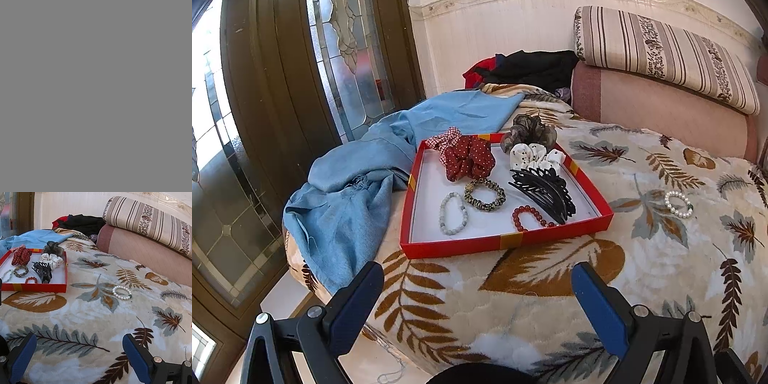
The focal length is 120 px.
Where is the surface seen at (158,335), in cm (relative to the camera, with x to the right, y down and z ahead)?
(17.2, 11.8, 26.6)

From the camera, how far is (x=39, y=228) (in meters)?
1.20

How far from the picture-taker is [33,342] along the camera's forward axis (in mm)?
91

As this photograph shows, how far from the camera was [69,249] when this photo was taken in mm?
623

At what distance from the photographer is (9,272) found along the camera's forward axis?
1.067ft

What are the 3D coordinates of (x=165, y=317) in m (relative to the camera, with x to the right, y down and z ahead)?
(0.233, 0.088, 0.334)

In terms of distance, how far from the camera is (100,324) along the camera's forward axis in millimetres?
260

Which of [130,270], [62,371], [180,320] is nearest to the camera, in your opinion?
[62,371]

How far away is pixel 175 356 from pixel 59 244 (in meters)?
0.74

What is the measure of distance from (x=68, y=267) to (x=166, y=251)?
0.58 metres

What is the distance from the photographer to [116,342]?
22.8cm

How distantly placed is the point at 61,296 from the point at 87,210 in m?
0.95

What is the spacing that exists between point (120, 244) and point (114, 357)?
0.66 m

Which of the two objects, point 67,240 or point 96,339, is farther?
point 67,240

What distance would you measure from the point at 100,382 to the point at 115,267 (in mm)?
455

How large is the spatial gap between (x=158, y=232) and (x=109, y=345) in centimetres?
64.9

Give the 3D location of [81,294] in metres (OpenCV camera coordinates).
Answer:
(-0.041, 0.017, 0.336)

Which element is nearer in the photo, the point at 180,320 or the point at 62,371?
the point at 62,371

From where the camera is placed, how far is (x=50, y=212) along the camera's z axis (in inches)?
41.36

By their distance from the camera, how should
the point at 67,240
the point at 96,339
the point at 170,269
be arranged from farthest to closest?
1. the point at 67,240
2. the point at 170,269
3. the point at 96,339

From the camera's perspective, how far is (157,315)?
331 mm

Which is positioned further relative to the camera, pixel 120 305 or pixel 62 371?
pixel 120 305

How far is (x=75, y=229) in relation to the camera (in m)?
0.81
